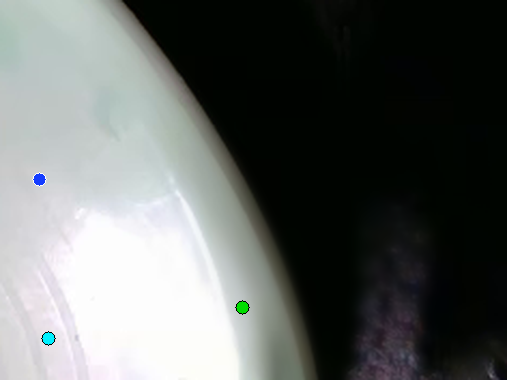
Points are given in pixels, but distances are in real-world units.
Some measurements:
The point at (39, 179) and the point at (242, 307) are 3 centimeters apart.
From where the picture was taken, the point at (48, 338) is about 11 centimeters away.
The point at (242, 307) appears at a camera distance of 10 centimeters.
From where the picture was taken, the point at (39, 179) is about 10 centimeters away.
